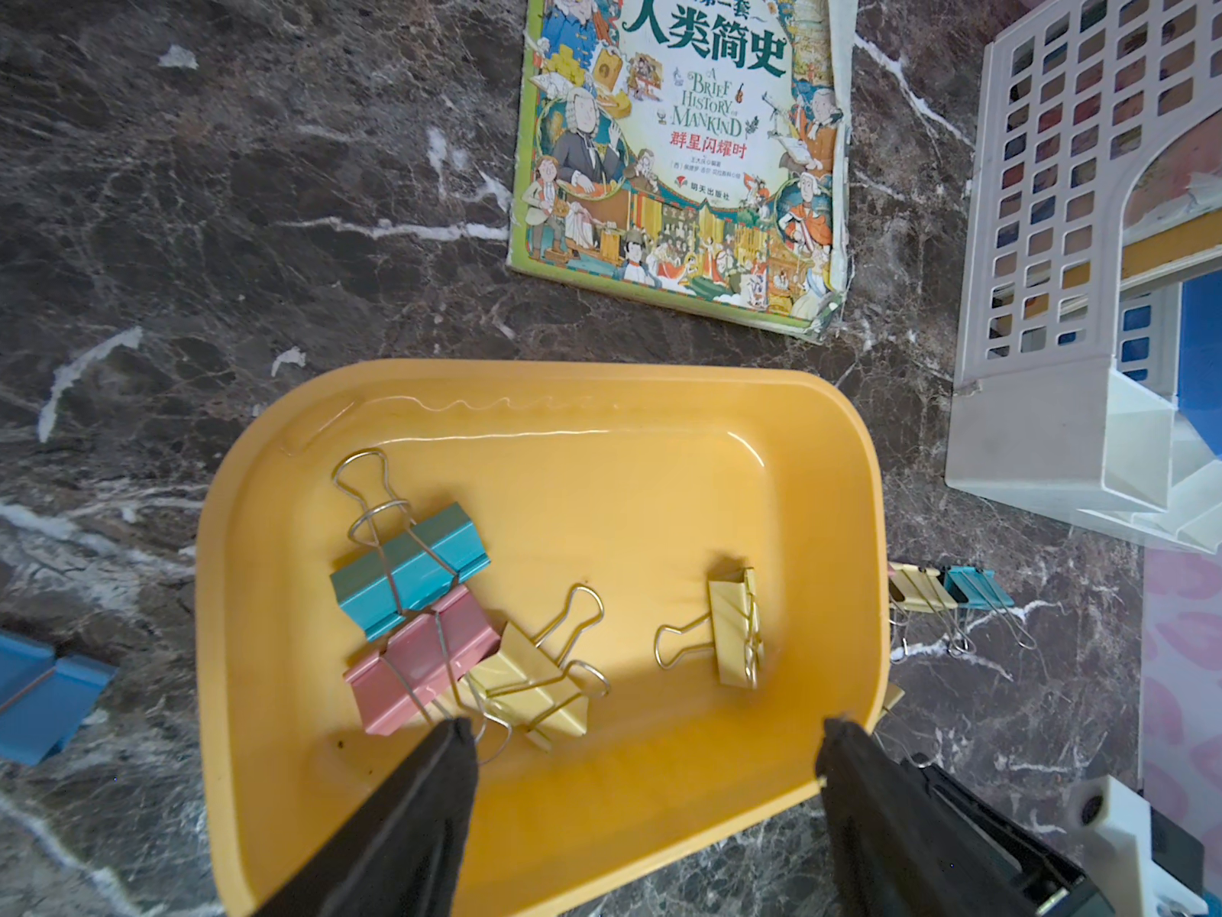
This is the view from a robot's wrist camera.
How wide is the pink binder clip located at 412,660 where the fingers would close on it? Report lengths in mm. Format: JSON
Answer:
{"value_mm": 28}
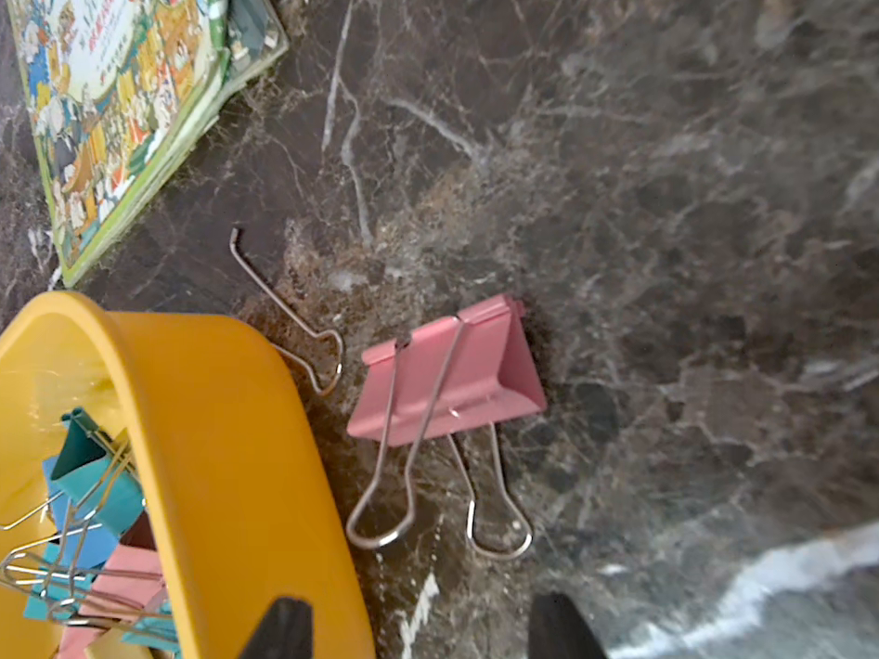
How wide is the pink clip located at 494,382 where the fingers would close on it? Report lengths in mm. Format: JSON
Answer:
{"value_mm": 28}
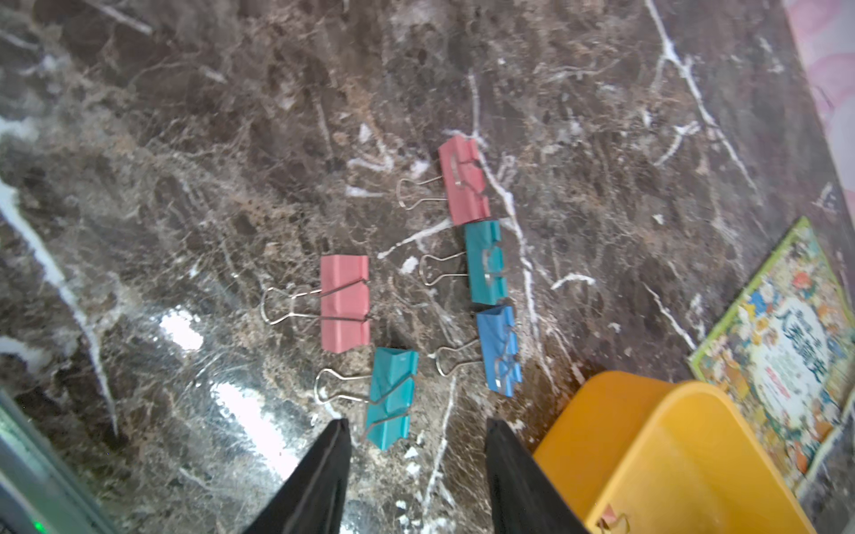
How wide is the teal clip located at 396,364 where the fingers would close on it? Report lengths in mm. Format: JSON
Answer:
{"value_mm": 26}
